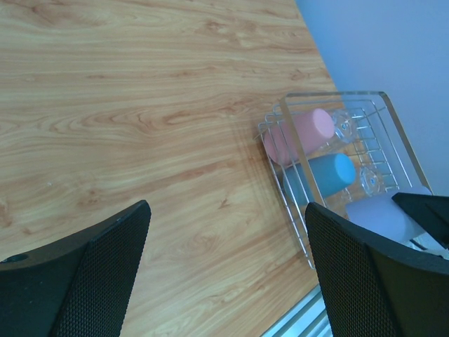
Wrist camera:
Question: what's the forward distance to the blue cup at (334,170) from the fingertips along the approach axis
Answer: 19.1 cm

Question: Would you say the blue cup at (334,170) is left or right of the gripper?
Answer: Right

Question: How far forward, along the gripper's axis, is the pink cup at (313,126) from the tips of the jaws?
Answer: 24.6 cm

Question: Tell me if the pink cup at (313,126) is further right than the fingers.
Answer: Yep

